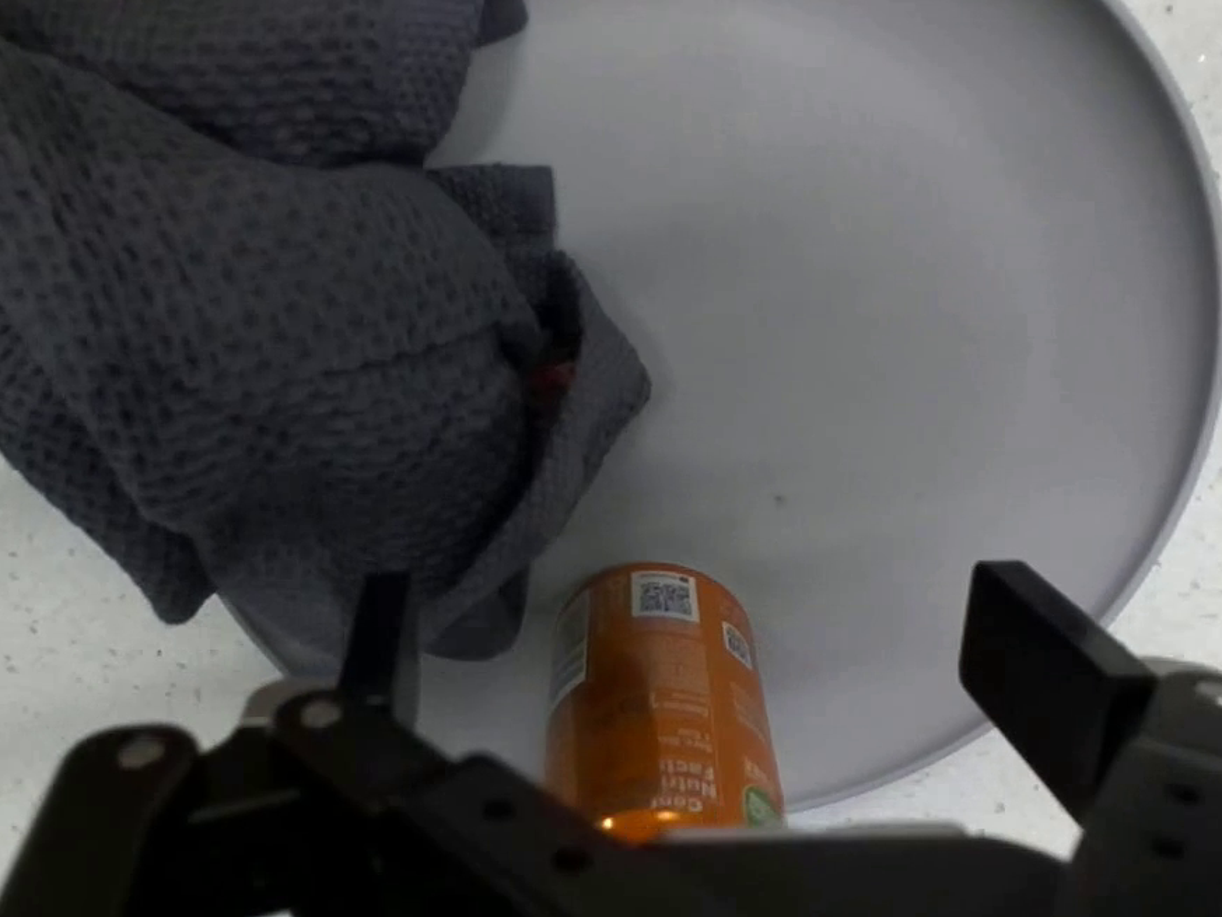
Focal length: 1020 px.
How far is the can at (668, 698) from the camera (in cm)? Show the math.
Real size ≈ 5.3 cm
Edge pixels: (551, 711), (761, 688)
Size in pixels = √((761 − 551)² + (711 − 688)²) = 211 px
Depth = focal length × real size / size in pixels = 1020 × 5.3 / 211 = 25.6 cm
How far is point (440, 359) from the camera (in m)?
0.205
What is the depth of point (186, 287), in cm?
17.7
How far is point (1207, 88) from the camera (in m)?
0.228
